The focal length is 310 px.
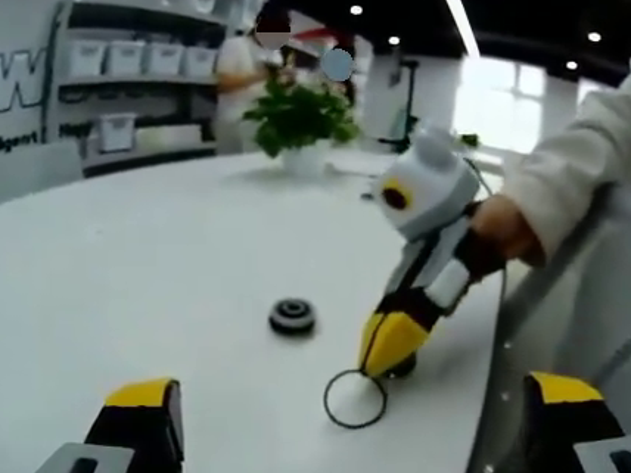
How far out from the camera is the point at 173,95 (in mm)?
2476

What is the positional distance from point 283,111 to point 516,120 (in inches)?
187.66

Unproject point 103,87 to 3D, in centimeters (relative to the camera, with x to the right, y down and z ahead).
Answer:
(-162.8, -109.9, 176.0)

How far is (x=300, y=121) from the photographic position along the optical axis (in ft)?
2.80

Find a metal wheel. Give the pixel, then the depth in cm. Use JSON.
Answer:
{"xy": [292, 314], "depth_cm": 27.5}

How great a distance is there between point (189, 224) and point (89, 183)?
1.989 ft

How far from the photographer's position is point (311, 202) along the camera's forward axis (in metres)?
0.71

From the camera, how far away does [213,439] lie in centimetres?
16.4

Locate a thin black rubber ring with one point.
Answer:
(328, 407)

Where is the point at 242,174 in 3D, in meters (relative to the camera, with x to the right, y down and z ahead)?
(-0.237, -0.198, 0.974)

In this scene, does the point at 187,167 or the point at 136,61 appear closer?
the point at 187,167

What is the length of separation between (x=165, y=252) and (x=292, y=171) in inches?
23.96

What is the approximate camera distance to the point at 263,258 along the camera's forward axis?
422mm

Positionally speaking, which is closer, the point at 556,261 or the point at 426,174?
the point at 426,174

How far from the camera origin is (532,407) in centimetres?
7.1

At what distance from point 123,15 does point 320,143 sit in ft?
6.72

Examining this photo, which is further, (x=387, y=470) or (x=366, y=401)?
(x=366, y=401)

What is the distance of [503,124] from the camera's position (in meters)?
4.11

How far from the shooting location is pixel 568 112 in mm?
3468
